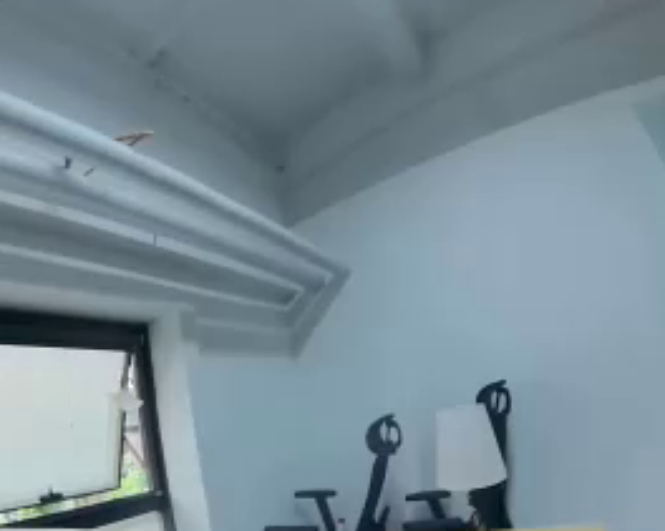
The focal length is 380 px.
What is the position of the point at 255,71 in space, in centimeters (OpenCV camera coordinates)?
(-46.9, -129.5, 246.8)

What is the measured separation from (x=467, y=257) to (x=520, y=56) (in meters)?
1.435

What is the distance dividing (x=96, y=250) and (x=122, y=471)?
3.793 ft

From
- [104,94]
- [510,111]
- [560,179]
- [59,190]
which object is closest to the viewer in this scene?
[59,190]

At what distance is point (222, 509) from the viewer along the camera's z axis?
144.8 cm

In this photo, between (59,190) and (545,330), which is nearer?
(59,190)

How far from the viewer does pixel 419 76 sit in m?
2.664

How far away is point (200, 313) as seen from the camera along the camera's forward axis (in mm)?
1900

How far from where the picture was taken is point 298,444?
213.9 centimetres

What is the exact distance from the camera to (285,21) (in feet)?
7.302

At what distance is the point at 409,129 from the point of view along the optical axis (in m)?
2.597

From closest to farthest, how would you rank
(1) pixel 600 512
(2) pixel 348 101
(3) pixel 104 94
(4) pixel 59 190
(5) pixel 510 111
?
1. (4) pixel 59 190
2. (1) pixel 600 512
3. (3) pixel 104 94
4. (5) pixel 510 111
5. (2) pixel 348 101

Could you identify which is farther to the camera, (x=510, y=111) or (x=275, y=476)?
(x=510, y=111)

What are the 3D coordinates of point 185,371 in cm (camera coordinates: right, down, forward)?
(-67.0, 46.6, 159.7)

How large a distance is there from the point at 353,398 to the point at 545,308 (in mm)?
1186

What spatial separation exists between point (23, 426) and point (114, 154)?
3.981ft

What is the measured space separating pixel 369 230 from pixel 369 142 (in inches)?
26.91

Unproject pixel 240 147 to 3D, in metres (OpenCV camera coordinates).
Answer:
(-0.642, -0.872, 2.749)

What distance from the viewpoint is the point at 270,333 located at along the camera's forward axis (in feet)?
7.782

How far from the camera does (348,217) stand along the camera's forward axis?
258.9cm

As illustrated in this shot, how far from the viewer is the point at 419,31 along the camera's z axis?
101.45 inches

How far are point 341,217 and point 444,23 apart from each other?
5.058ft

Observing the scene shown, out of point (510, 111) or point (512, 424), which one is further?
point (510, 111)
